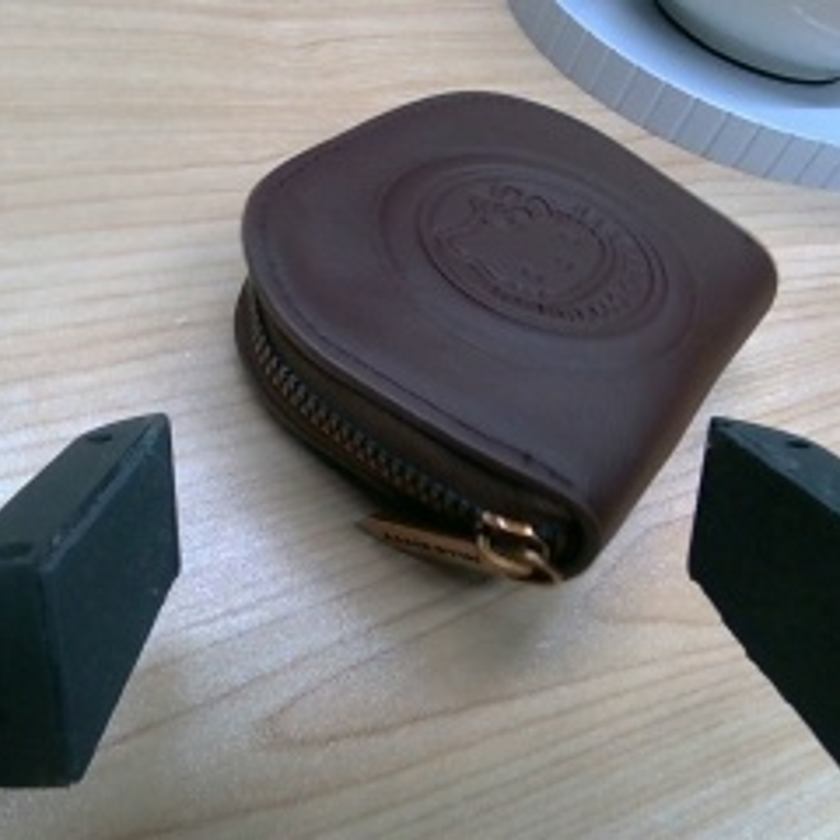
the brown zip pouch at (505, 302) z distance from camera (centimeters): 13
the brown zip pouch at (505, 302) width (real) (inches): 3
